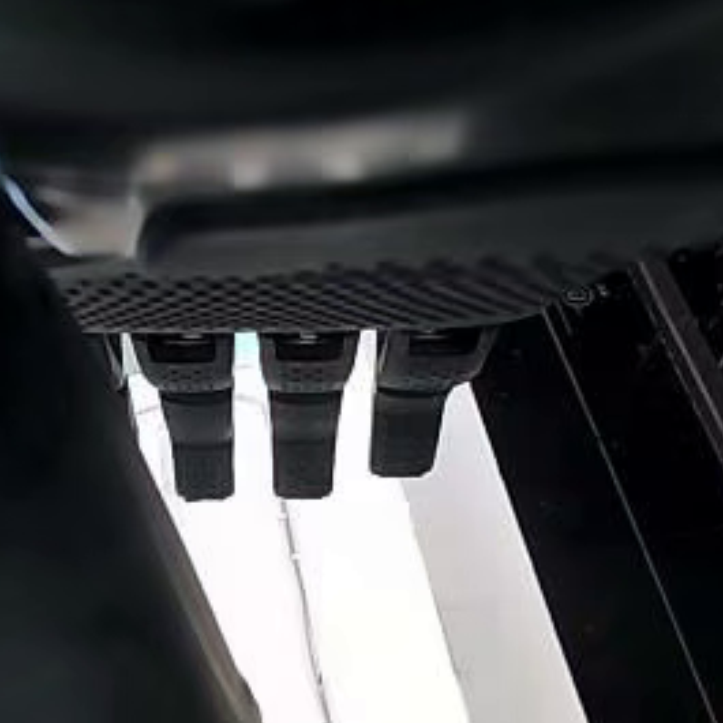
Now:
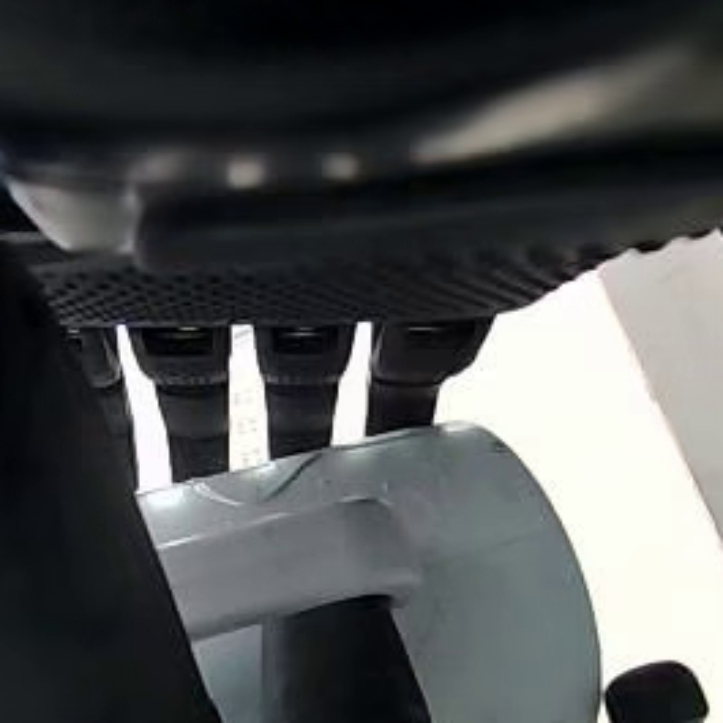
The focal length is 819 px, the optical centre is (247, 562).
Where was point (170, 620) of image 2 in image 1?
on the gripper
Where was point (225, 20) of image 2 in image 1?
on the gripper
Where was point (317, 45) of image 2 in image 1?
on the gripper
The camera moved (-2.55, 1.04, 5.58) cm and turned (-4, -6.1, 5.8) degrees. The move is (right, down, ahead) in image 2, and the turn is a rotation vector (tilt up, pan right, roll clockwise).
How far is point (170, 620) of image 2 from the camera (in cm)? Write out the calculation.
In image 1: it moves with the camera, so can't triangulate
Depth by eye ~ 6.5 cm
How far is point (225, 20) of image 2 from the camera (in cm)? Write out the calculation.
In image 1: it moves with the camera, so can't triangulate
Depth by eye ~ 4.2 cm
